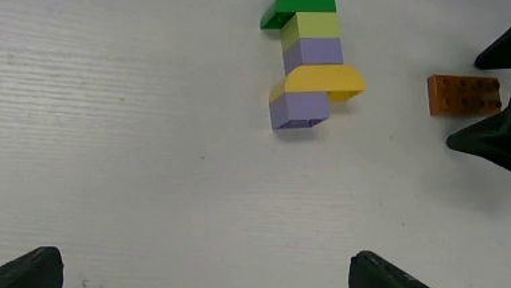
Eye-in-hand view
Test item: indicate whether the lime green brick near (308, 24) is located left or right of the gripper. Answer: right
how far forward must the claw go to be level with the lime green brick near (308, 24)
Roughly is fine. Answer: 24 centimetres
